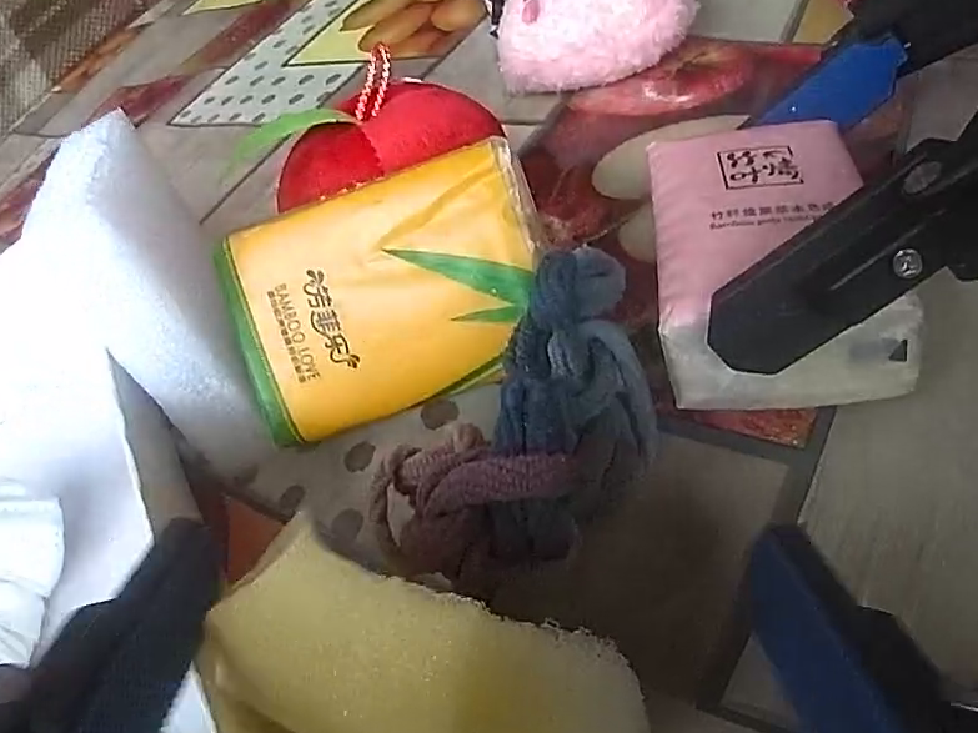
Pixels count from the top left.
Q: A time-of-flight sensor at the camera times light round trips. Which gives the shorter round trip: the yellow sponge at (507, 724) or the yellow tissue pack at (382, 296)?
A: the yellow sponge
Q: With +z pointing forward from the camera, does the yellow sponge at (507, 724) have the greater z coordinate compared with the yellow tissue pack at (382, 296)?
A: no
